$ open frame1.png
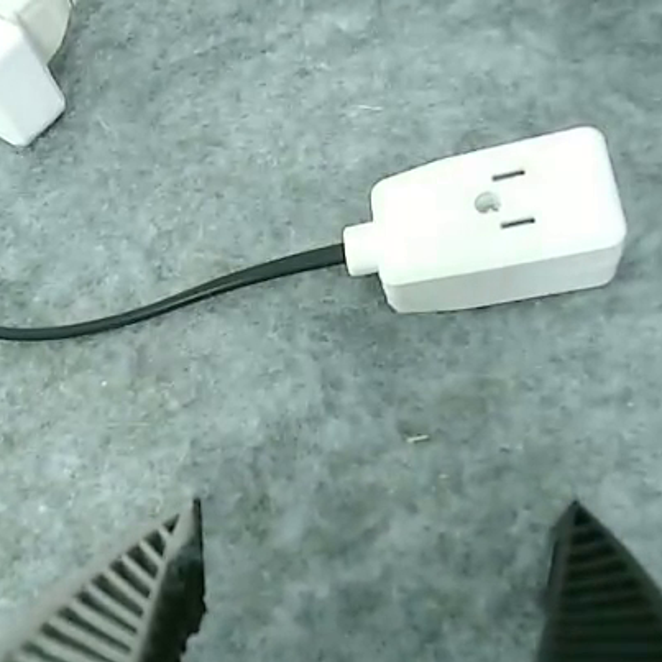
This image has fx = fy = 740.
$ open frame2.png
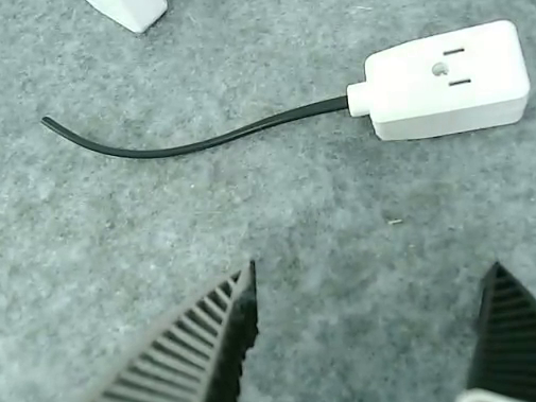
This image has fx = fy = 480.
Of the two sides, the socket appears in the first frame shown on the right.
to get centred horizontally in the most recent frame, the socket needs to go left.
